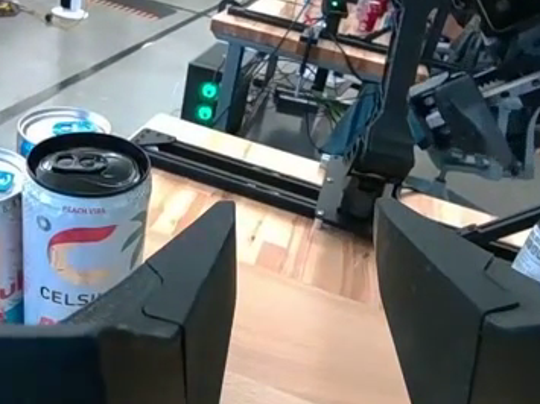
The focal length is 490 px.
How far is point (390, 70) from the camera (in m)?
0.684
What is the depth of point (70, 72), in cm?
326.3
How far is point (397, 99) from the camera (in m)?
0.684
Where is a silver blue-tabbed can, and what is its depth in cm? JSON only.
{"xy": [47, 122], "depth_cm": 29.2}
